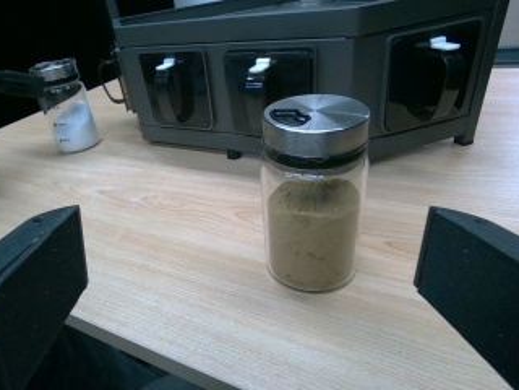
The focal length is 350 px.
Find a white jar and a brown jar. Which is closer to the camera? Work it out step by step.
White jar: pixel (65, 104), depth ≈ 42.4 cm
Brown jar: pixel (315, 195), depth ≈ 17.8 cm
Depths: 17.8 < 42.4
Closer to the camera: brown jar
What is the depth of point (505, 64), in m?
1.386
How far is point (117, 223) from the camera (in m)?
0.300
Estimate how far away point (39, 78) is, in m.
0.409
